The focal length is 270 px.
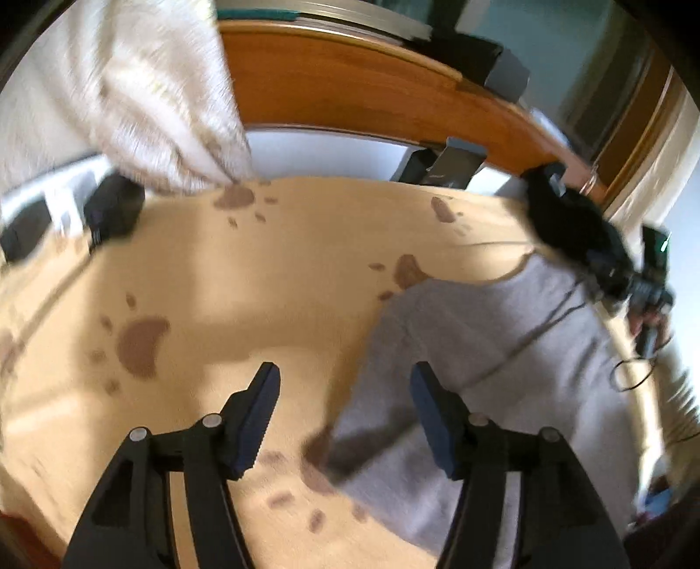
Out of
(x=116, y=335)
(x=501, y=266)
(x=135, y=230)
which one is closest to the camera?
(x=116, y=335)

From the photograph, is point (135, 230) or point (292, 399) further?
point (135, 230)

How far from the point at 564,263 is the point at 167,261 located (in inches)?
21.51

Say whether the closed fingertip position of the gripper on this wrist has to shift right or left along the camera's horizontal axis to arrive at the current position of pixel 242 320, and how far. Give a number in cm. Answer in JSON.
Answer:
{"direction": "left", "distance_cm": 6.6}

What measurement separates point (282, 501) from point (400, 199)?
300mm

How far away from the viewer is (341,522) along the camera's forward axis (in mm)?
110

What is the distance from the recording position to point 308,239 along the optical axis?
217 millimetres

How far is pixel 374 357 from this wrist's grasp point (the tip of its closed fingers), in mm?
35

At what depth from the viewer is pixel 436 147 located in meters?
0.300

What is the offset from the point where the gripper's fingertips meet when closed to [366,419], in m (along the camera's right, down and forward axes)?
(0.012, 0.032, 0.007)

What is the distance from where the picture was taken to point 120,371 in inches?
4.68

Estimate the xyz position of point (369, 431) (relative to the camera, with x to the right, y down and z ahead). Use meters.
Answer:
(0.013, 0.073, 0.134)

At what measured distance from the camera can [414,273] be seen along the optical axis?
0.751 feet

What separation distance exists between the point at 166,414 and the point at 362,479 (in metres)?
0.113

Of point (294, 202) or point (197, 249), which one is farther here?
point (294, 202)

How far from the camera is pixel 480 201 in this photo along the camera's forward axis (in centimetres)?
36.0

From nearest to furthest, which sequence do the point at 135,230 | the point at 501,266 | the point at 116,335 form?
the point at 116,335, the point at 135,230, the point at 501,266

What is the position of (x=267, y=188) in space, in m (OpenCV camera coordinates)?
(-0.076, -0.107, 0.240)

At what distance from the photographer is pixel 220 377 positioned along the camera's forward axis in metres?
0.140

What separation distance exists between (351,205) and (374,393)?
0.601 ft

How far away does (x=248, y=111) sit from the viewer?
20.0 cm

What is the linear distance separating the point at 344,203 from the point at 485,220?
0.216m

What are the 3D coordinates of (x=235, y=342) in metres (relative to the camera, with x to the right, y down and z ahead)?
(-0.067, 0.027, 0.155)

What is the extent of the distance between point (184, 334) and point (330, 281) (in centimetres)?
11.1

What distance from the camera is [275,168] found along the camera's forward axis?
0.274 meters

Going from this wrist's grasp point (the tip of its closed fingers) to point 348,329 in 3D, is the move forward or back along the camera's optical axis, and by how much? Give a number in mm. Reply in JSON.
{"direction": "forward", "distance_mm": 51}

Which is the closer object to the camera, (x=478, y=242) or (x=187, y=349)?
(x=187, y=349)
